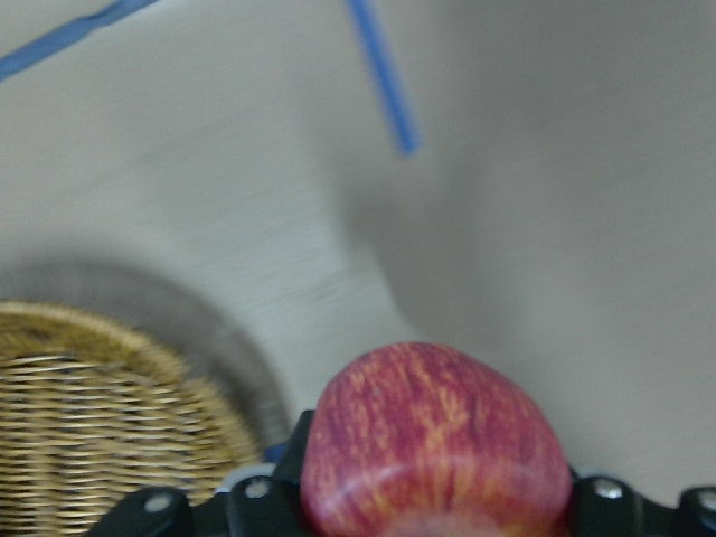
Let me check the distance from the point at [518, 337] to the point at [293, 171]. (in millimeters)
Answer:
136 millimeters
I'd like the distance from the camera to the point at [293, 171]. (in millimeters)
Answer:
245 millimeters
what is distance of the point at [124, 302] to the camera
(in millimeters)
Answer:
257 millimeters
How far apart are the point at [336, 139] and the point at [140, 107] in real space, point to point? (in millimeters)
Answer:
93 millimeters
